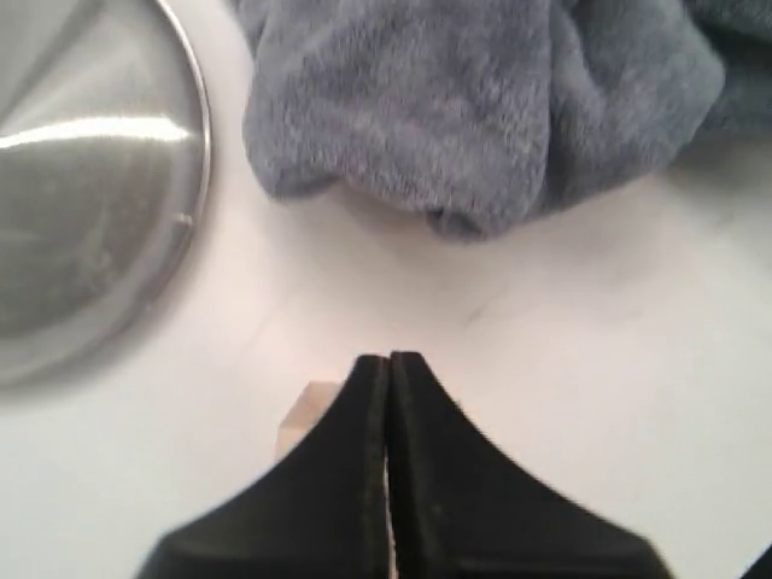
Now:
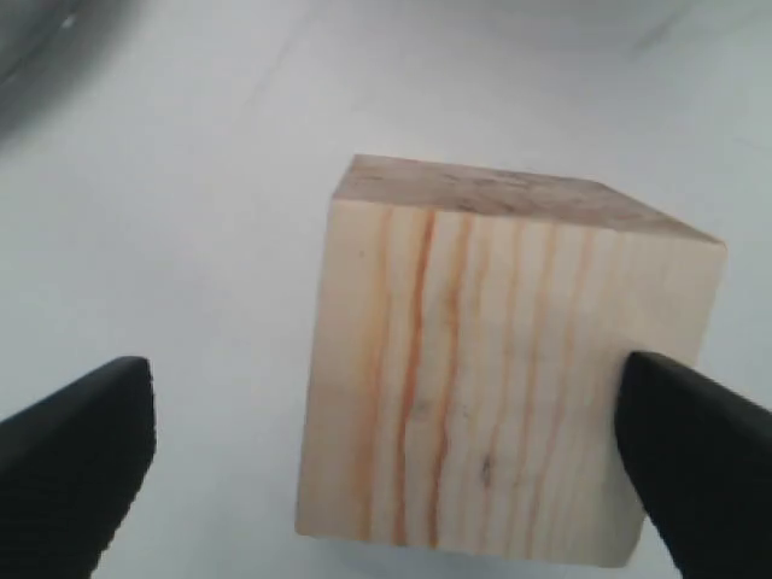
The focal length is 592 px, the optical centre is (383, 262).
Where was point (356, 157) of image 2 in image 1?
[309, 385]
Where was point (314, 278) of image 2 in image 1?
hidden
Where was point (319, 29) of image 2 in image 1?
[291, 312]
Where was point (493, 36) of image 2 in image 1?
[392, 315]
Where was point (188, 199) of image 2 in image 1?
[208, 411]
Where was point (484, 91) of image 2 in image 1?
[388, 345]
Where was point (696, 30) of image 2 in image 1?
[508, 312]
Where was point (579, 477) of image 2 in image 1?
out of view
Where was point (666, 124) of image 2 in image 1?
[498, 365]
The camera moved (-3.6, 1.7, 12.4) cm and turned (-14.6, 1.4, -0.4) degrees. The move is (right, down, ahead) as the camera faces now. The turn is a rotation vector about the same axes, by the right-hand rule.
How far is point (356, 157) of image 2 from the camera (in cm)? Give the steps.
Match in image 1: (309, 385)
Lens distortion: small
Without the rotation = (309, 385) rotated by (14.6, -1.4, 0.4) degrees = (295, 232)
Parallax in y = 232 - 157 = 75 px
Pixels from centre = 232 - 262 = -30 px
Depth = (focal length * move down - pixels from centre * move ahead) / parallax = (592 * 1.7 - (-30) * 12.4) / 75 = (1006.4 - (-372)) / 75 = 1378.4 / 75 = 18.4 cm
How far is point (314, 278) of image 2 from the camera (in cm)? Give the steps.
Match in image 1: hidden, so can't triangulate
Depth by eye: about 20.2 cm
